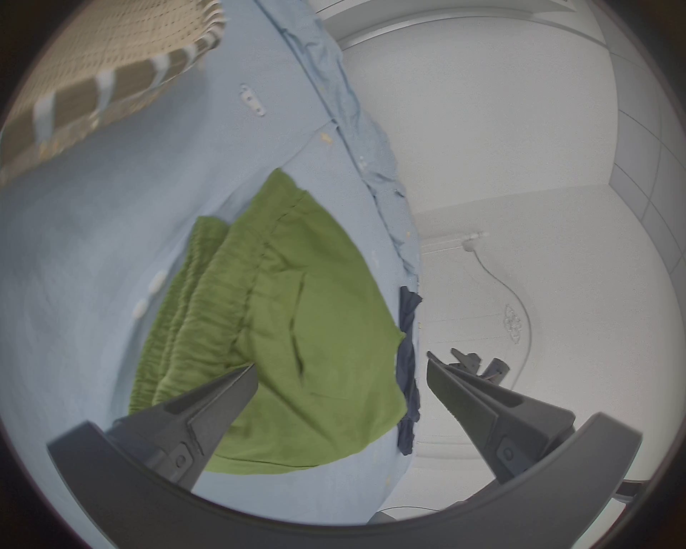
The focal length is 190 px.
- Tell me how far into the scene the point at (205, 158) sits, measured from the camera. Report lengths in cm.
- 11.6 cm
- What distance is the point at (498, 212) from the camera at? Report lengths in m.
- 1.258 m
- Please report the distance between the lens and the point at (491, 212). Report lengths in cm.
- 129.2 cm
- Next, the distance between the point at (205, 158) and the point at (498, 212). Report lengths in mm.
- 1903 mm
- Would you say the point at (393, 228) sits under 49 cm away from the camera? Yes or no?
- no
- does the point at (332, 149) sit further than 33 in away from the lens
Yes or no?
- no
